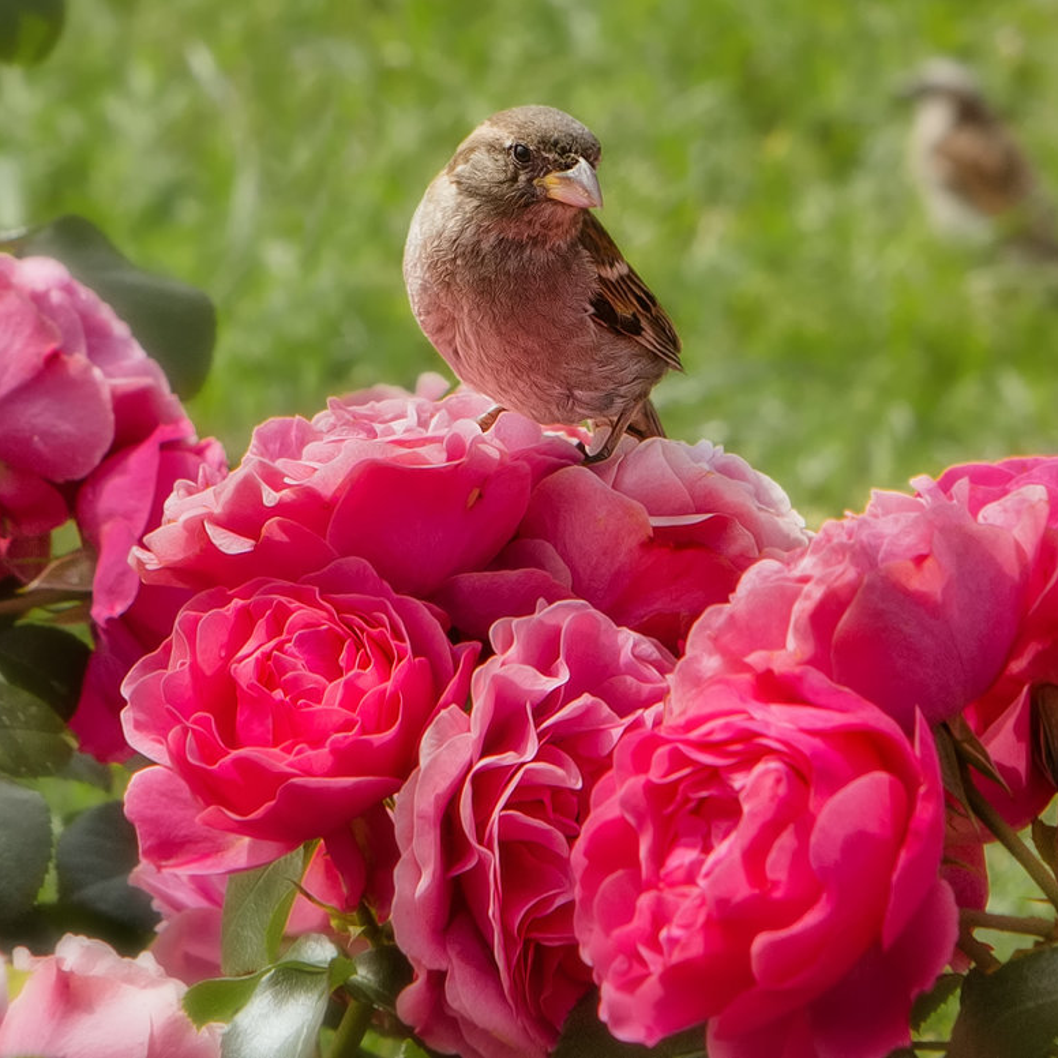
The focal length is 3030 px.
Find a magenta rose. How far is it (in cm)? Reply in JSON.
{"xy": [360, 496], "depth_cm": 76.3}
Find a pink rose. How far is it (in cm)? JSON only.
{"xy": [511, 829], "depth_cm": 71.4}
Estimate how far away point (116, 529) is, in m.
0.851
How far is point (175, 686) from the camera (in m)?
0.740
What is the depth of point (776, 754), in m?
0.666
